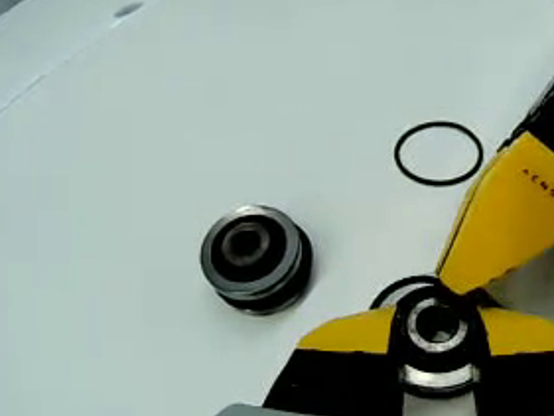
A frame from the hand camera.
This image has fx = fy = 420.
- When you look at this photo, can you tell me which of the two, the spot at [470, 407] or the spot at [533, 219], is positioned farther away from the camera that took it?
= spot at [470, 407]
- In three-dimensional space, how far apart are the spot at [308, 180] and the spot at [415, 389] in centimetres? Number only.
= 11.4
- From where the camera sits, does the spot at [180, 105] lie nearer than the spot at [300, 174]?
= No
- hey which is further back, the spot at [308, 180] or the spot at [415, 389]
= spot at [308, 180]
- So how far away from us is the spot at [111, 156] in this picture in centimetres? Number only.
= 26.1
